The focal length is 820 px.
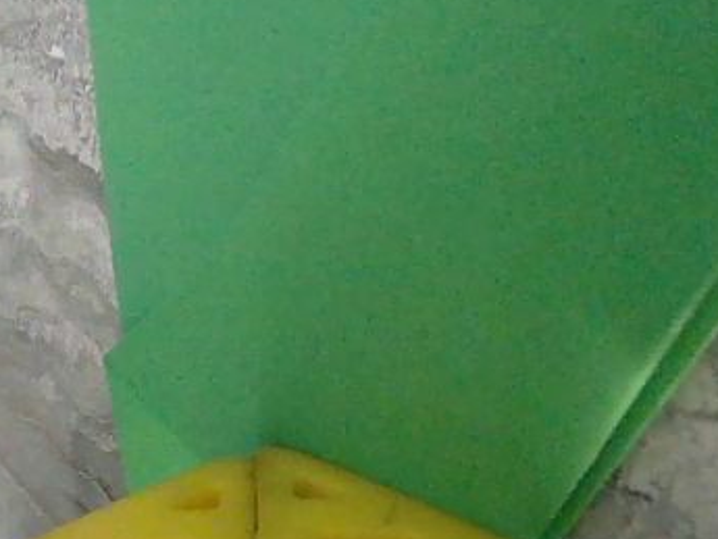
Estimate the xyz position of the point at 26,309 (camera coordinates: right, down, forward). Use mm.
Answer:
(-56, 7, 131)

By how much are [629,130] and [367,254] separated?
2.7 centimetres

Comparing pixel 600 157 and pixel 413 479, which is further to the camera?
pixel 413 479

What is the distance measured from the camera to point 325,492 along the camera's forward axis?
3.22 inches

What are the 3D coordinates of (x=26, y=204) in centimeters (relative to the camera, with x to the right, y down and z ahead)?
(-5.2, -1.0, 12.1)

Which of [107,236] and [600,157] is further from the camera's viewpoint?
[107,236]

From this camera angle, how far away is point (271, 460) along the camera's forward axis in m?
0.09

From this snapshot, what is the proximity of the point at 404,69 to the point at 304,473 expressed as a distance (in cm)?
4.3

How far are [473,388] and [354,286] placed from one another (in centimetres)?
1.4

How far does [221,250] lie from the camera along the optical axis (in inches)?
3.58

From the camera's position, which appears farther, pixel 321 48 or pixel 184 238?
pixel 184 238

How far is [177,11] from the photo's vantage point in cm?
8.3

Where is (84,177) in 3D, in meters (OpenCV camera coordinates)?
(-0.037, -0.012, 0.107)

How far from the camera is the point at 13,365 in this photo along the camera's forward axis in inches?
5.54

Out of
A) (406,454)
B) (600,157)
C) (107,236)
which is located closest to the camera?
(600,157)

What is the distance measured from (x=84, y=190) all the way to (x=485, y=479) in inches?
2.56

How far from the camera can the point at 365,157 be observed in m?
0.07

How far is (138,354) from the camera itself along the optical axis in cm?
10.9

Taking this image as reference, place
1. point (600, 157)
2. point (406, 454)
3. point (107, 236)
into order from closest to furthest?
point (600, 157), point (406, 454), point (107, 236)

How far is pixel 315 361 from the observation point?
8.5 centimetres

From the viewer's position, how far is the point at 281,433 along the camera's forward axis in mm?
92

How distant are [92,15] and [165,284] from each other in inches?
1.36
